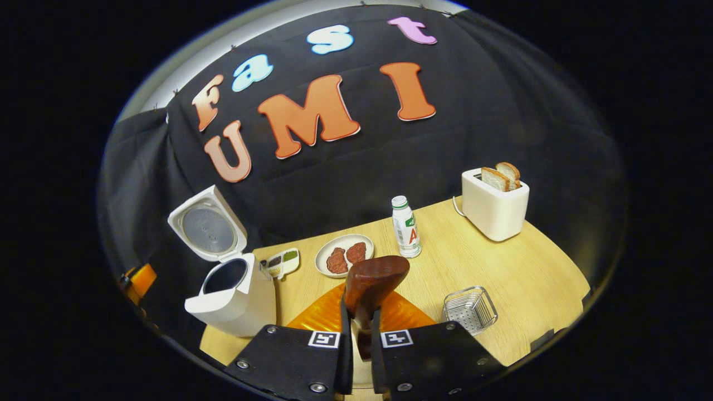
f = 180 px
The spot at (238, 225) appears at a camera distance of 41 cm.
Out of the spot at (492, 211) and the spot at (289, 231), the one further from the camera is the spot at (289, 231).
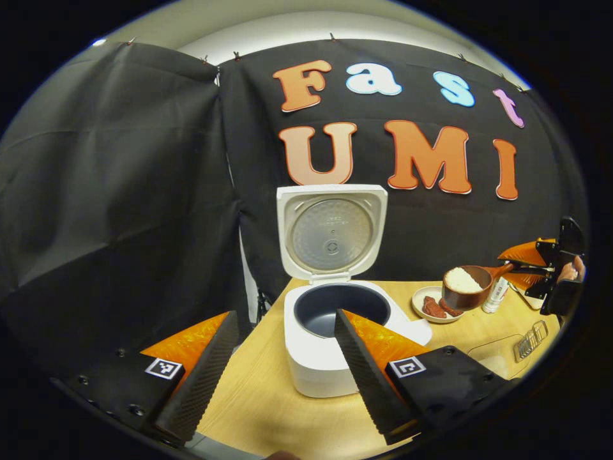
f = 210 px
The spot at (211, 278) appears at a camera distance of 81 cm.
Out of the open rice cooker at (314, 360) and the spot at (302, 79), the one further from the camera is the spot at (302, 79).
